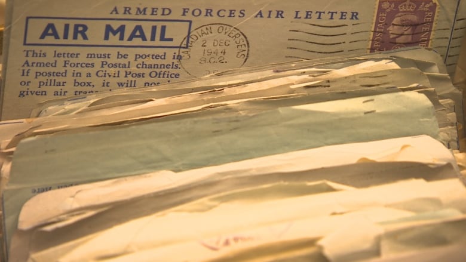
Question: Measure how far point [149, 201] and the blue rectangular border located at [109, 19] are from each other. In mm, please. Return JSON.
Answer: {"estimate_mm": 75}

Question: How much distance separates the camera from the blue rectangular border located at [109, 19] (mm)? Return JSON.
Answer: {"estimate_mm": 213}

Question: Depth reading at point [356, 121] (mm)? Return JSON.
Answer: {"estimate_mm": 178}

